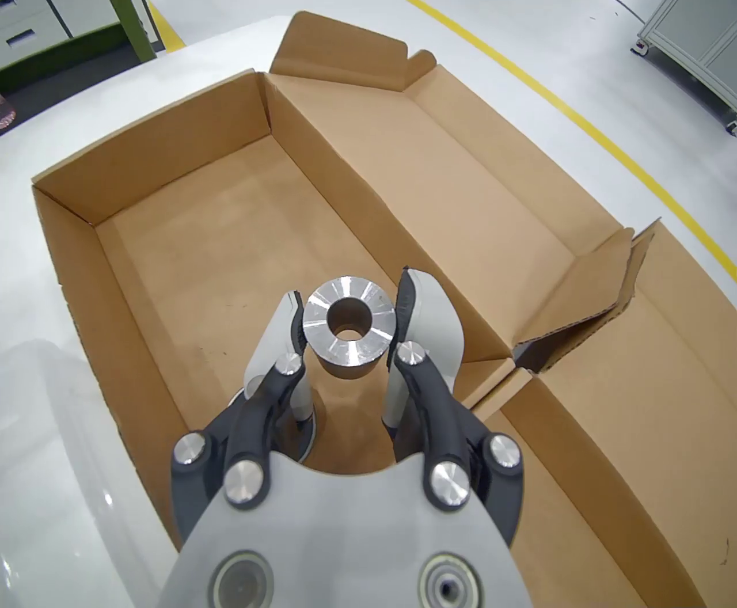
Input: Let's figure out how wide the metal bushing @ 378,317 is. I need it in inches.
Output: 1.5 in
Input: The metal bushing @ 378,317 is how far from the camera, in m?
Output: 0.115 m
